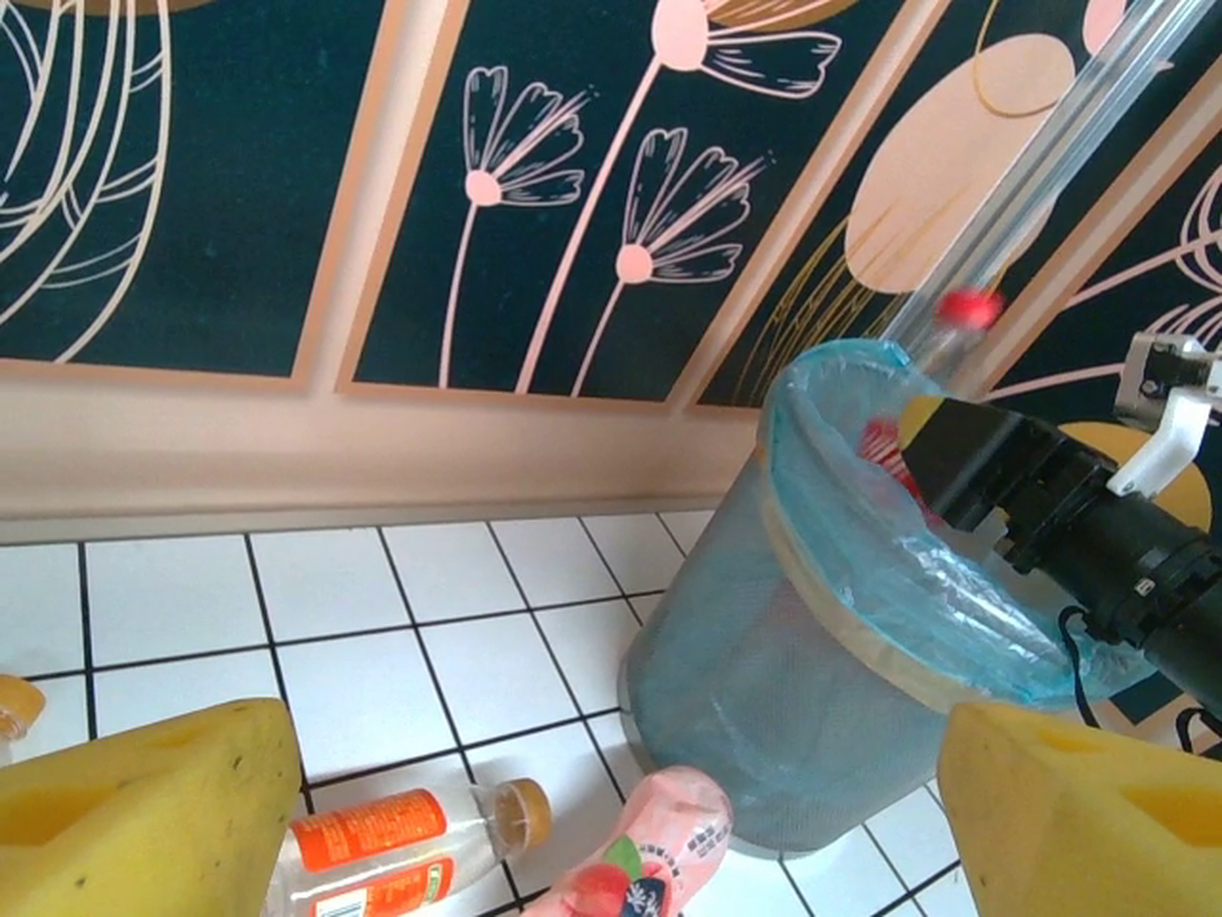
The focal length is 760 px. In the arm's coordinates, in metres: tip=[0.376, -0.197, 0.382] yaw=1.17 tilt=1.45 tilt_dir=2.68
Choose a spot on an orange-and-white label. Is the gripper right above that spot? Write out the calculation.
Orange-and-white label: pixel (333, 839)
Where the gripper would land: below the image
Offset right in the image ~ -0.004 m
Offset up in the image ~ 0.140 m
Image right, in the arm's axes = (cos(yaw), sin(yaw)) = (cos(1.17), sin(1.17)) = (0.390, 0.921)
Image up, in the arm's axes = (-sin(yaw), cos(yaw)) = (-0.921, 0.390)
Move = offset right * image right + offset up * image up = -0.004 * (0.390, 0.921) + 0.140 * (-0.921, 0.390) = (-0.131, 0.051) m
Goal = tip + move = (0.376, -0.197) + (-0.131, 0.051) = (0.245, -0.146) m
Distance to move = sqrt((-0.131)**2 + 0.051**2) = 0.141 m
Lined up (within 0.02 m)? 0.141 >= 0.02, so no
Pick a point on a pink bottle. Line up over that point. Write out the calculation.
Pink bottle: pixel (669, 841)
Where the gripper would land: below the image
Offset right in the image ~ 0.182 m
Offset up in the image ~ 0.185 m
Image right, in the arm's axes = (cos(yaw), sin(yaw)) = (cos(1.17), sin(1.17)) = (0.390, 0.921)
Image up, in the arm's axes = (-sin(yaw), cos(yaw)) = (-0.921, 0.390)
Move = offset right * image right + offset up * image up = 0.182 * (0.390, 0.921) + 0.185 * (-0.921, 0.390) = (-0.099, 0.240) m
Goal = tip + move = (0.376, -0.197) + (-0.099, 0.240) = (0.277, 0.043) m
Distance to move = sqrt((-0.099)**2 + 0.240**2) = 0.260 m
Lined up already (within 0.02 m)? 0.260 >= 0.02, so no
